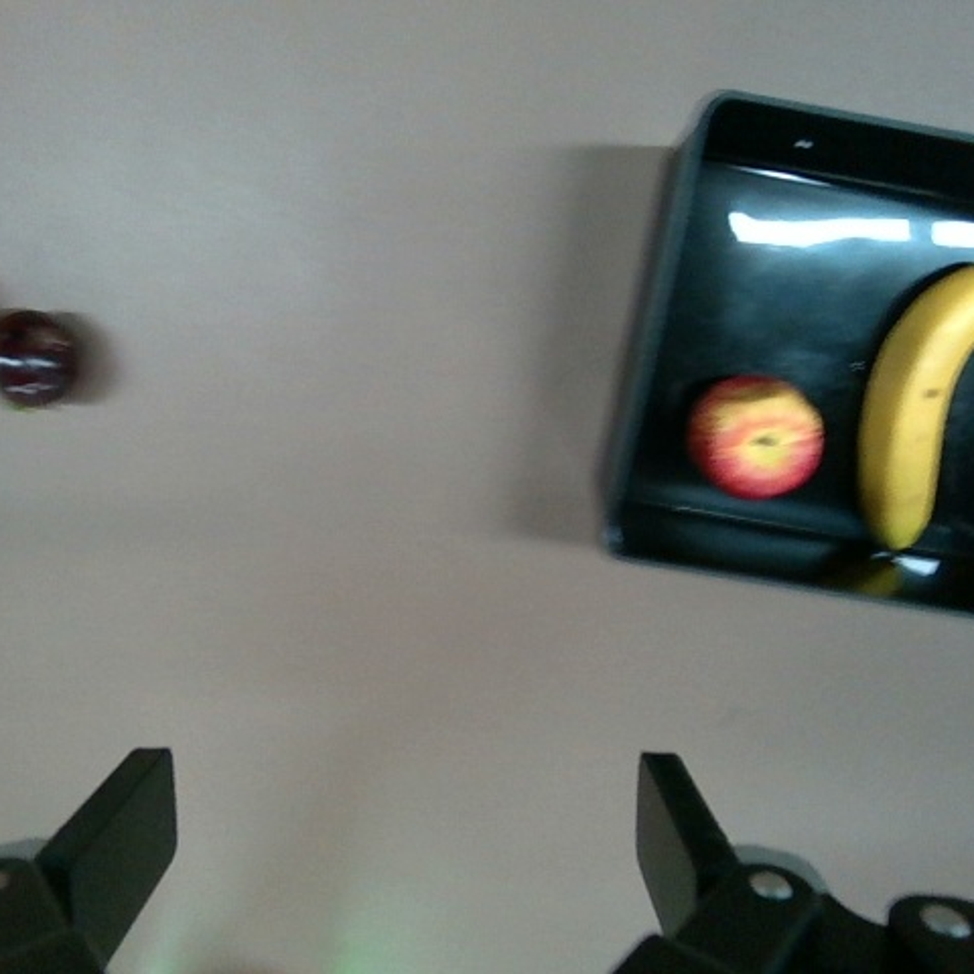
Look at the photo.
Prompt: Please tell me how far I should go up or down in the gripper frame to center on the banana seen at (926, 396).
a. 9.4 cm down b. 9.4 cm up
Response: b. 9.4 cm up

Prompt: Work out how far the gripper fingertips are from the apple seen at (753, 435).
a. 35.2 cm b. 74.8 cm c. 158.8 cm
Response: a. 35.2 cm

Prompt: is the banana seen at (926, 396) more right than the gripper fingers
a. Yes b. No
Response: a. Yes

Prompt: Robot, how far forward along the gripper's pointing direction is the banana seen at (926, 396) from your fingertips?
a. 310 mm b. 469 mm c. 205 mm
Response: a. 310 mm

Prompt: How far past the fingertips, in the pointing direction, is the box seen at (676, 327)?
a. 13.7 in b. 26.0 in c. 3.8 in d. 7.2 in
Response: a. 13.7 in

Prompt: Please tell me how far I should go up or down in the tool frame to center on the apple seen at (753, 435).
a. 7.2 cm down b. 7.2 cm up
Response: b. 7.2 cm up

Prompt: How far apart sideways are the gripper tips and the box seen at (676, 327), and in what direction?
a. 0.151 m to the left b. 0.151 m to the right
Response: b. 0.151 m to the right

